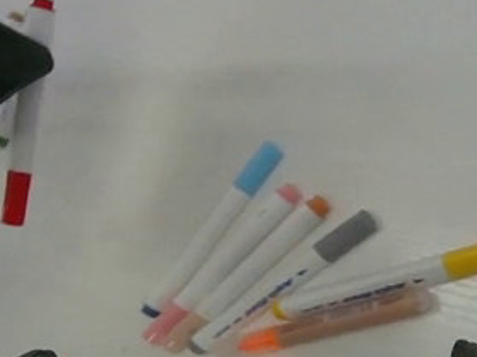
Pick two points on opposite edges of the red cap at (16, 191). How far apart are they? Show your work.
Real span ≈ 2.9 cm
Endpoints: (12, 224), (19, 171)
Span in the image = √((19 - 12)² + (224 - 171)²) = 53 px
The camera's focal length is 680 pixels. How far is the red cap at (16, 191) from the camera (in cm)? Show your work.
Distance from the camera = focal length · real span / span in the image = 680 · 2.9 / 53 = 37.2 cm
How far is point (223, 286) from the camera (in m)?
0.37
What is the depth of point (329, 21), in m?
0.37
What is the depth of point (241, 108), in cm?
38.9
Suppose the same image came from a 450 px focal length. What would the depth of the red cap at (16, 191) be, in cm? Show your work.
Distance from the camera = focal length · real span / span in the image = 450 · 2.9 / 53 = 24.6 cm
